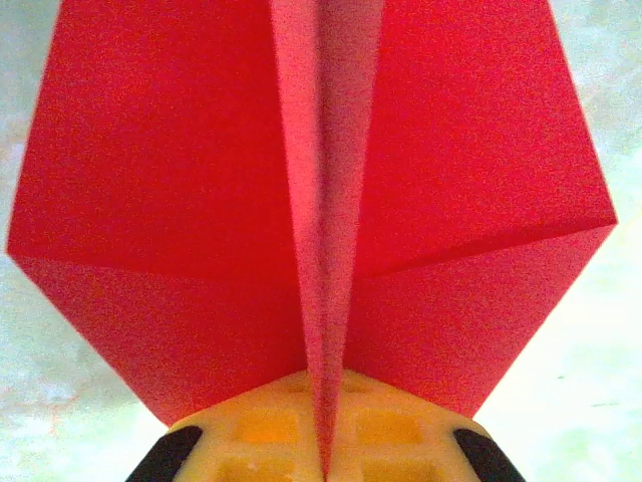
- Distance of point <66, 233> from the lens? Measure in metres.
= 0.063
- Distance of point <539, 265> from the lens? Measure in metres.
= 0.066
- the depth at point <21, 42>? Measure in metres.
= 0.079
